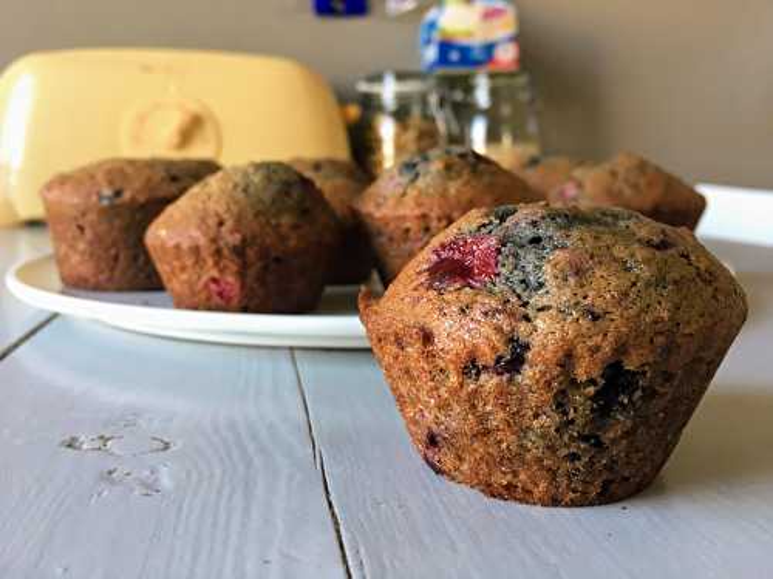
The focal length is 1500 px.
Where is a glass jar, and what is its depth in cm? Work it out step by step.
Position in the image: (490, 115)
Opposite edges: (435, 81), (540, 145)
Size in the image = sqrt((540 - 435)^2 + (145 - 81)^2) = 123 px
Actual size ≈ 8.7 cm
Distance from the camera = focal length * actual size / size in the image = 1500 * 8.7 / 123 = 106.1 cm
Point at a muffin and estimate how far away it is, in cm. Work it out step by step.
Position in the image: (552, 349)
Opposite edges: (385, 374), (744, 318)
Size in the image = sqrt((744 - 385)^2 + (374 - 318)^2) = 363 px
Actual size ≈ 7.8 cm
Distance from the camera = focal length * actual size / size in the image = 1500 * 7.8 / 363 = 32.2 cm
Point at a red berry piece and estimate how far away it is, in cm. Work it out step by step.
Position in the image: (464, 261)
Opposite edges: (429, 275), (498, 249)
Size in the image = sqrt((498 - 429)^2 + (275 - 249)^2) = 74 px
Actual size ≈ 1.7 cm
Distance from the camera = focal length * actual size / size in the image = 1500 * 1.7 / 74 = 34.5 cm
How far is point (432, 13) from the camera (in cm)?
103.6
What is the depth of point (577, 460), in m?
0.32
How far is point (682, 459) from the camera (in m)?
0.35
